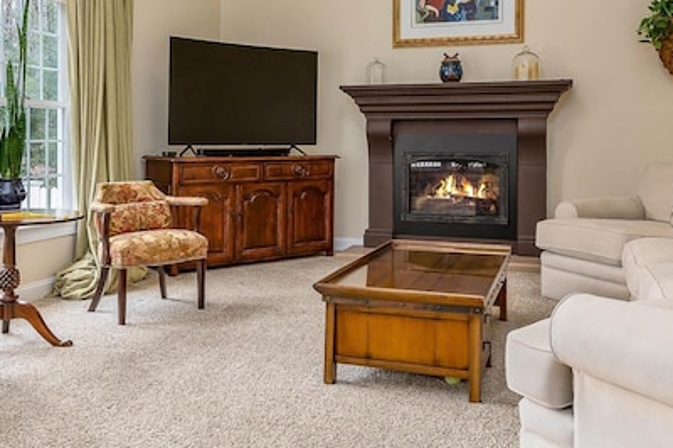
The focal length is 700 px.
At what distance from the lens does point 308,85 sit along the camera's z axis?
19.7 ft

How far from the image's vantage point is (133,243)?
3.77m

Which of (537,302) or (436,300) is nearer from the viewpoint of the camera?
(436,300)

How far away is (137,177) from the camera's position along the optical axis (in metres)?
5.25

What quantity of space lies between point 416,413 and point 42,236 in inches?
110

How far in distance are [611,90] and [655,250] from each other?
255 centimetres

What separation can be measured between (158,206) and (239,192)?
1226mm

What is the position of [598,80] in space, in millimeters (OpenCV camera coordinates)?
(2097, -1160, 5620)

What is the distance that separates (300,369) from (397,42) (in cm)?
375

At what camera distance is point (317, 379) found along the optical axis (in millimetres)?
2957

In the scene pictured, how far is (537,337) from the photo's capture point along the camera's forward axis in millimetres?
1914

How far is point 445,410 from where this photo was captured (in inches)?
105

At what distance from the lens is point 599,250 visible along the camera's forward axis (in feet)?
13.4

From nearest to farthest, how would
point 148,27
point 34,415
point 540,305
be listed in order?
1. point 34,415
2. point 540,305
3. point 148,27

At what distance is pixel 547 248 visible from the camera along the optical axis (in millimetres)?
4453

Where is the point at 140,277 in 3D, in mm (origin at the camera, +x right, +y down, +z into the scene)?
(-1391, 373, 4923)

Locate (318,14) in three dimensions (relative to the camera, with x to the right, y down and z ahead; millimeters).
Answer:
(-161, -1905, 6213)

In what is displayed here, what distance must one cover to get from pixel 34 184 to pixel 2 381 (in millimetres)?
1905

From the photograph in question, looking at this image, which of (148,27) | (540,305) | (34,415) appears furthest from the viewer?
(148,27)

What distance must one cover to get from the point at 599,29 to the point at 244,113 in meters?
2.94

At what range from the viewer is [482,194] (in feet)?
19.4

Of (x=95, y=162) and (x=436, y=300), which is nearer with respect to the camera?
(x=436, y=300)

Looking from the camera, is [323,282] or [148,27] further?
[148,27]
